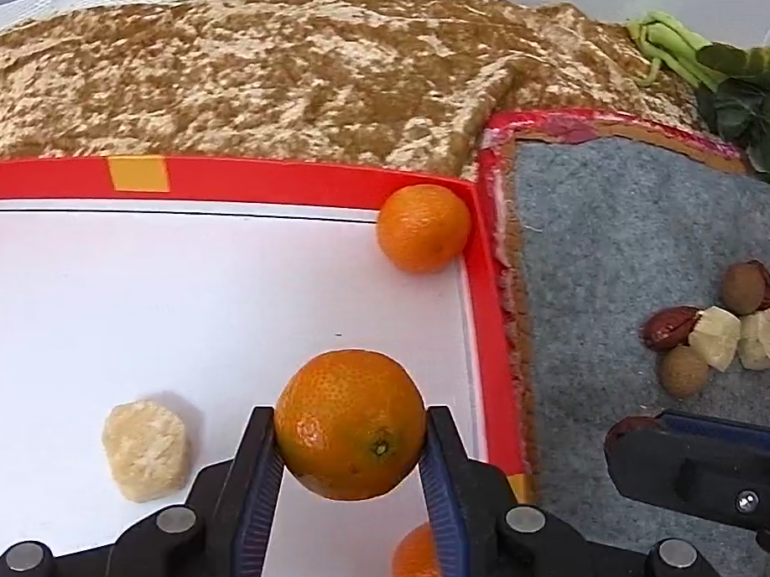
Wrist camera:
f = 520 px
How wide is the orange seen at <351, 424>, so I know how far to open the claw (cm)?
That'd be about 3.2 centimetres.
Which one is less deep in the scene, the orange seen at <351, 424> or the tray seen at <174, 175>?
The orange is closer to the camera.
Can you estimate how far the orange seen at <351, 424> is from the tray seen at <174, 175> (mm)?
They're about 140 millimetres apart.
